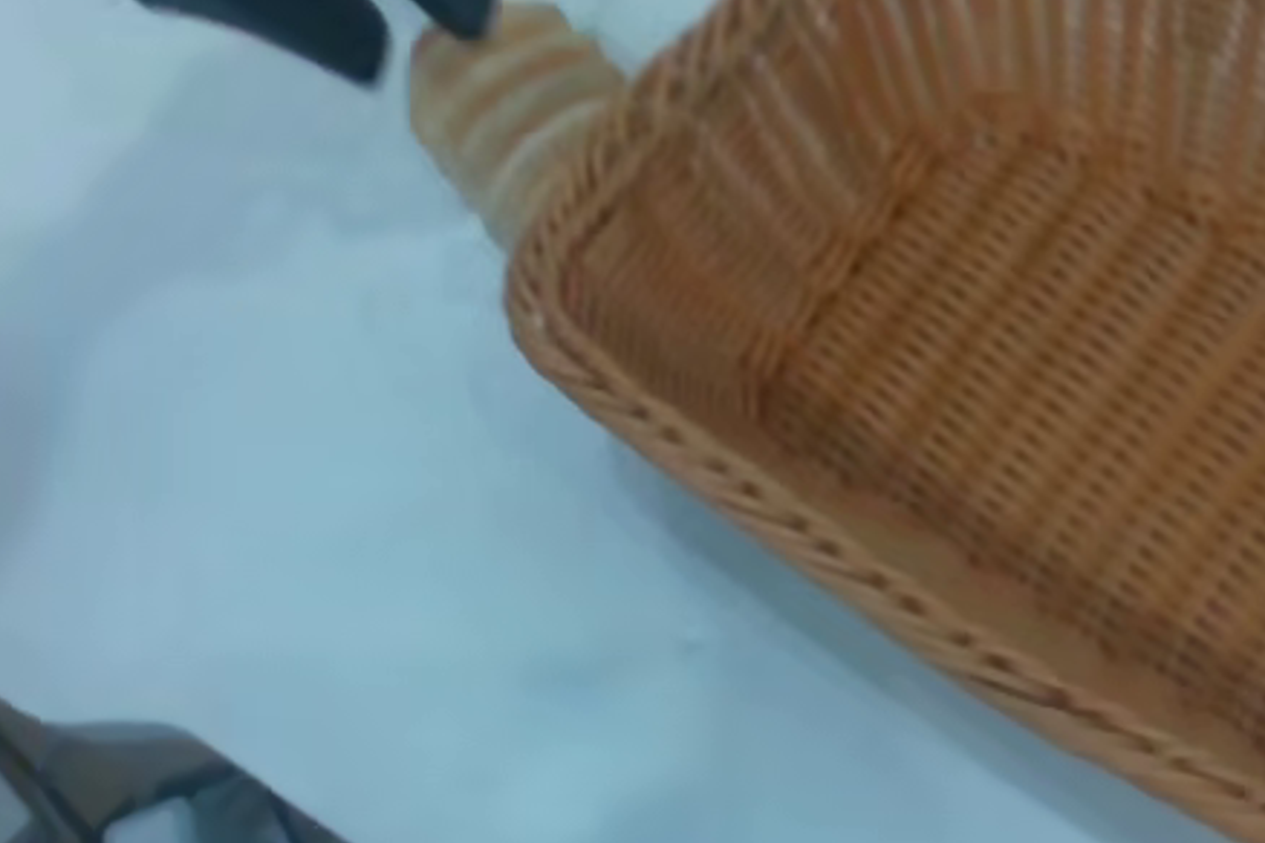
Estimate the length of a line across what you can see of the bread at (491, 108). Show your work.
True size: about 6.3 cm
Opposite edges: (444, 175), (559, 12)
Size in pixels = sqrt((559 - 444)^2 + (175 - 12)^2) = 199 px
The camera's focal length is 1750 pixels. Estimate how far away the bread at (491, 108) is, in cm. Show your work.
Distance from the camera = focal length * true size / size in pixels = 1750 * 6.3 / 199 = 55.4 cm
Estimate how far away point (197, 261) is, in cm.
60.4
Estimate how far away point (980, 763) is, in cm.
47.8
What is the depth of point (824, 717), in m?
0.494
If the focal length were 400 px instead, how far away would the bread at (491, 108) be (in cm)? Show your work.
Distance from the camera = focal length * true size / size in pixels = 400 * 6.3 / 199 = 12.7 cm
